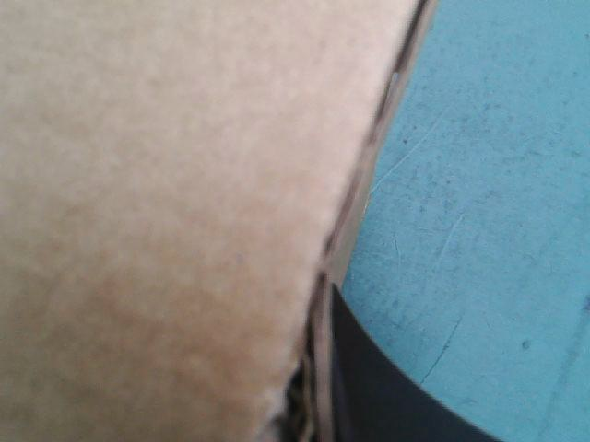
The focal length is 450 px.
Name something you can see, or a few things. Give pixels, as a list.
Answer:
- box [139,184]
- cover [175,203]

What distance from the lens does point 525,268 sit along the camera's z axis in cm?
22.7

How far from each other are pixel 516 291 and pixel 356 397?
183 mm

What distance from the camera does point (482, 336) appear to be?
0.725ft

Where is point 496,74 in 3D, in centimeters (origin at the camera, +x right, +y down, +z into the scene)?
(10.9, -6.8, 24.8)

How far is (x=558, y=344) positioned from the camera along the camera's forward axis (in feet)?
0.72

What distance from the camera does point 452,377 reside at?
0.715 feet

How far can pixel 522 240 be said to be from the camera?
0.23 meters

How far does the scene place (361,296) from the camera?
8.98 inches

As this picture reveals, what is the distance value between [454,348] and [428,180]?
0.276 feet

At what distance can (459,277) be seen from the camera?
0.23 m

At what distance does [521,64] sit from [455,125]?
5.0cm

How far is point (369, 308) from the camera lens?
0.744ft

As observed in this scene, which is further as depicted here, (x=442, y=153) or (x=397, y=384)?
(x=442, y=153)

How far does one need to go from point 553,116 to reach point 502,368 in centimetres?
13.2

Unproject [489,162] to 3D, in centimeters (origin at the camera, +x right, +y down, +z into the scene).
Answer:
(10.2, -1.9, 23.8)

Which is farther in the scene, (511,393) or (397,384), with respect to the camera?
(511,393)
